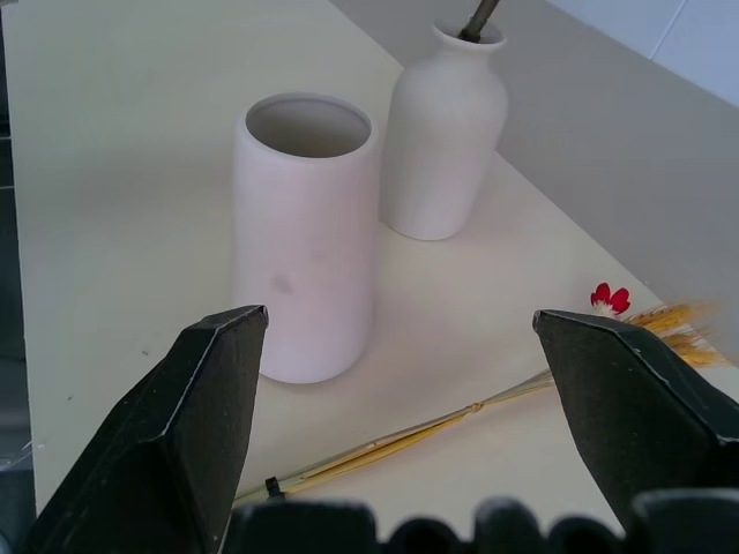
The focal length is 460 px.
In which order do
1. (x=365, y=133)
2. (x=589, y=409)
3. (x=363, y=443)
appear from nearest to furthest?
(x=589, y=409) < (x=365, y=133) < (x=363, y=443)

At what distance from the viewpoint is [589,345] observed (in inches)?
3.21

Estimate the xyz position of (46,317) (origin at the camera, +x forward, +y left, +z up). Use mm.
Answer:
(267, 188, -25)

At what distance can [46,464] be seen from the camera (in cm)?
21.8

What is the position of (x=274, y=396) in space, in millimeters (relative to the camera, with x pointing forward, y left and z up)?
(253, 50, -67)

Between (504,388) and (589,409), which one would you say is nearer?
(589,409)

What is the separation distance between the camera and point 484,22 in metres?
0.266

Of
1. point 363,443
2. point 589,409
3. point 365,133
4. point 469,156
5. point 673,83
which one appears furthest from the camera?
point 673,83

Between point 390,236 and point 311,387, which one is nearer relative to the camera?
point 311,387

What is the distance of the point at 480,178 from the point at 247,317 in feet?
0.916

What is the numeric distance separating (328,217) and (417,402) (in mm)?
134

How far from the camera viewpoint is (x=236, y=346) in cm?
8.3

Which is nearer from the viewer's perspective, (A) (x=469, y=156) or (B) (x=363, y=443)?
(B) (x=363, y=443)

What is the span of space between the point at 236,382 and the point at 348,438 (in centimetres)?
17.7

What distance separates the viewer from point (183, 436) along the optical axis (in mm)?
60

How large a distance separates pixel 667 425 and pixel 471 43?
9.92 inches

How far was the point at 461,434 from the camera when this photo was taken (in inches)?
10.12

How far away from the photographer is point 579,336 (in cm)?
8.5

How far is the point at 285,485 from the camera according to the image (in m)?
0.221

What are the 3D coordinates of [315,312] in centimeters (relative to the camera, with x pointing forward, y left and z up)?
(21.8, 2.3, -1.7)

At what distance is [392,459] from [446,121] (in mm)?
201

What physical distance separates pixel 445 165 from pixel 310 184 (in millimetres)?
154

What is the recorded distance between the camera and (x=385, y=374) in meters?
0.274
